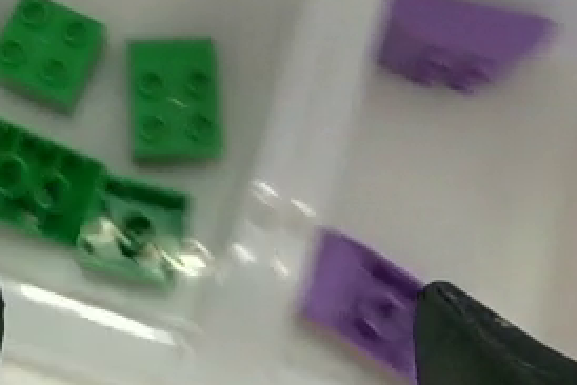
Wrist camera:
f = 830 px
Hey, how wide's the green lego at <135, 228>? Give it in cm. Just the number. 3.2
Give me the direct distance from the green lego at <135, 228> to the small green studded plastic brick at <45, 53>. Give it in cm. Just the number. 7.1
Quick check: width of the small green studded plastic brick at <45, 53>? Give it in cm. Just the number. 3.3
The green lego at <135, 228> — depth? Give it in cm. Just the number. 26.8
